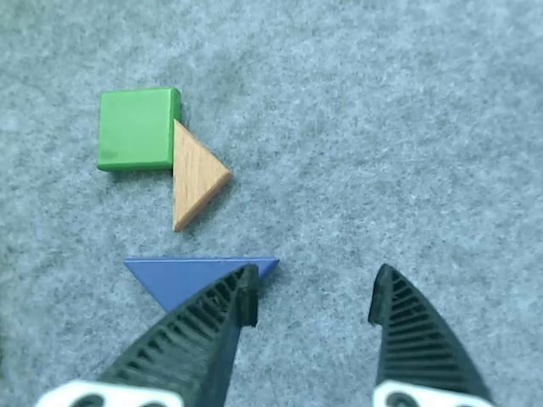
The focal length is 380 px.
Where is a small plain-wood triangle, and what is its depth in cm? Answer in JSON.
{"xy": [197, 174], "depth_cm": 16.1}
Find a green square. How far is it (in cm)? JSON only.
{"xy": [137, 129], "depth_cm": 16.7}
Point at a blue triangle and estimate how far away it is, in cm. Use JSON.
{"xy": [191, 275], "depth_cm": 15.6}
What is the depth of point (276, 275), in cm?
16.1
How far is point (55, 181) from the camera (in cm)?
18.1
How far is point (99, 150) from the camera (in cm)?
16.9
